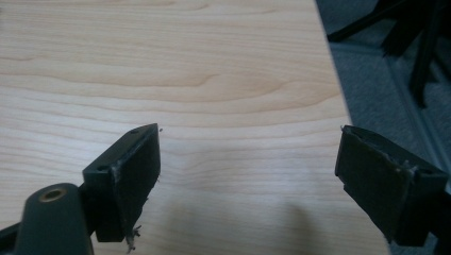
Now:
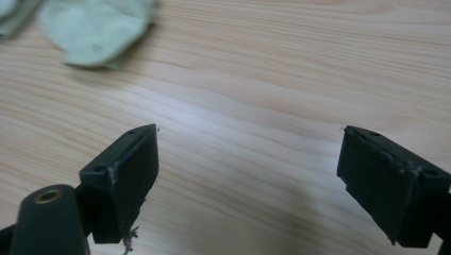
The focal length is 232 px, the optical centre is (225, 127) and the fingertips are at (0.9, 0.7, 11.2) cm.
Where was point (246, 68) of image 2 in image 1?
[81, 55]
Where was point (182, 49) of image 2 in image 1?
[18, 45]
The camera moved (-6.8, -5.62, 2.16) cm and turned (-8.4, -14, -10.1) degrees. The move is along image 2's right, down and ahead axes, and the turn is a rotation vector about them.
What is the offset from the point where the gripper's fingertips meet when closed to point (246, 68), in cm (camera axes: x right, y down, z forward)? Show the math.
In image 1: (81, 55)
Lens distortion: small
With the camera's turn undone = (81, 55) rotated by (8.4, 14, 10.1) degrees = (160, 7)
Parallax in x = 160 − 246 = -86 px
Pixels from centre = 160 − 225 = -65 px
Depth = (focal length × move right − pixels from centre × move ahead) ÷ parallax = (232 × (-6.8) − (-65) × 2.16) ÷ (-86) = (-1577.6 − (-140.4)) ÷ (-86) = -1437.2 ÷ (-86) = 16.7 cm
Right of the camera = (x − centre x) × depth ÷ focal length = (246 − 225) × 16.7 ÷ 232 = 1.5 cm
Down from the camera = (y − centre y) × depth ÷ focal length = (68 − 127) × 16.7 ÷ 232 = -4.2 cm
Offset = (right, down, depth) − fingertips = (1.5, -4.2, 16.7) − (0.9, 0.7, 11.2) = (0.6, -4.9, 5.5) cm
Between the fingers? no
